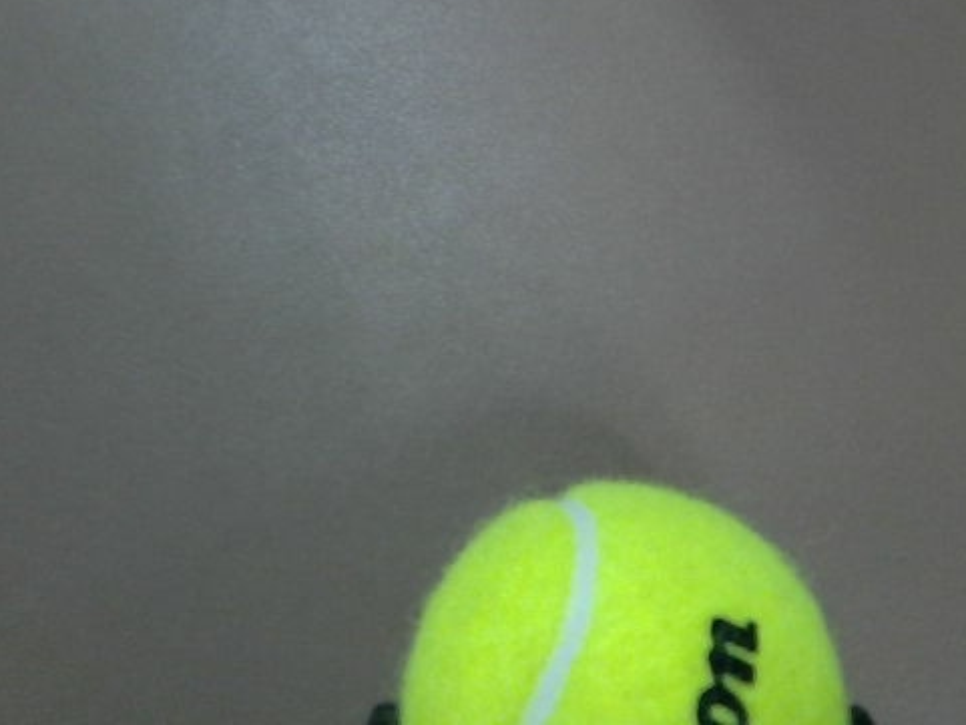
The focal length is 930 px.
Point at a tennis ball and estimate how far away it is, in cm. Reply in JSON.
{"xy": [615, 603], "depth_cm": 12.0}
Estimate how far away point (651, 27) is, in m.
0.237
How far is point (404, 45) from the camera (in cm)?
23.4
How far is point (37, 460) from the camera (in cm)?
19.9
